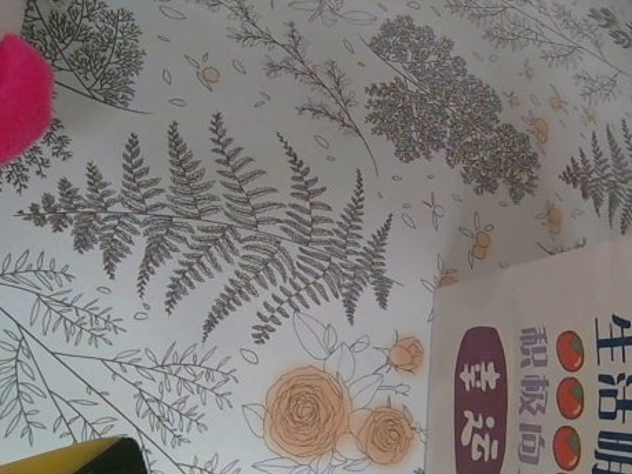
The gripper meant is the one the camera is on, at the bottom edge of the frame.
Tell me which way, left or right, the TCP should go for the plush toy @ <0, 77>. left
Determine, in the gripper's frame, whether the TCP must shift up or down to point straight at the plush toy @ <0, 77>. up
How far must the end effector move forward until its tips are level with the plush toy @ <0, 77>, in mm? 97
